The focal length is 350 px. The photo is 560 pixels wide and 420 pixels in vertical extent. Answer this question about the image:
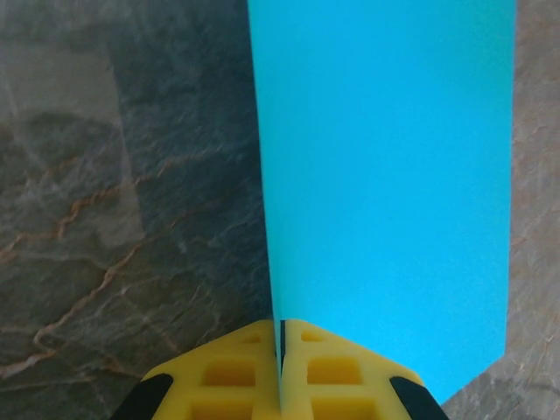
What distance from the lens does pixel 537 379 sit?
22.4 centimetres

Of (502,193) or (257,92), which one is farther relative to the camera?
(502,193)

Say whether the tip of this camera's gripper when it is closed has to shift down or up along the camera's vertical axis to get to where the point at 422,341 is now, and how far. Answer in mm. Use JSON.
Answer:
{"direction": "down", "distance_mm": 21}

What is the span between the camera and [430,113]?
0.13 metres

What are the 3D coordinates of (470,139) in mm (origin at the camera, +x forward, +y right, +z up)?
(149, 85, 31)

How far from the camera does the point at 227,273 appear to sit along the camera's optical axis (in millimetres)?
93

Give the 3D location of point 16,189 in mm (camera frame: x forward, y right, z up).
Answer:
(66, -50, 4)

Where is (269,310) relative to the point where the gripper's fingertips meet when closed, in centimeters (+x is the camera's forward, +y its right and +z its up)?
(0.8, -0.3, 0.5)

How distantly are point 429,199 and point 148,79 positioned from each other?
0.11 m

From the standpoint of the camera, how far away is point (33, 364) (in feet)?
0.23

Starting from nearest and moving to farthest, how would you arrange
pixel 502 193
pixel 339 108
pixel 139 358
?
pixel 139 358
pixel 339 108
pixel 502 193

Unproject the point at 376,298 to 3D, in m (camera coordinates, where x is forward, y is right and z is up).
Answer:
(0.126, 0.037, -0.032)

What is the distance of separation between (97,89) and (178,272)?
0.04m

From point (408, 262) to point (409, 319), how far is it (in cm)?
2.5

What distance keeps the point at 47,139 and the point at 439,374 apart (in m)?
0.17

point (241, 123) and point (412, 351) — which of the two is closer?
point (241, 123)

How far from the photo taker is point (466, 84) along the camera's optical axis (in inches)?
5.66

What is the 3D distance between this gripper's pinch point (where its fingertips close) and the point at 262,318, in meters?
0.009

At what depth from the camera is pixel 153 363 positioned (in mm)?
84

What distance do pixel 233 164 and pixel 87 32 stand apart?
0.137 ft

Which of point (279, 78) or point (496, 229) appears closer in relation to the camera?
point (279, 78)

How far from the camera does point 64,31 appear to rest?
0.07 meters

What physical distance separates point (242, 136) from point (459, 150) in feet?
0.34

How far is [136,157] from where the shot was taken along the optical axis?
0.08 meters

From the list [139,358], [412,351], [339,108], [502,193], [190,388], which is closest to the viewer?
[190,388]

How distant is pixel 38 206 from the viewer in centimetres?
6.8

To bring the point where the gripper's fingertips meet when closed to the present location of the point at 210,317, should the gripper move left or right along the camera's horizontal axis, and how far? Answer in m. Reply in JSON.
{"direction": "left", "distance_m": 0.019}
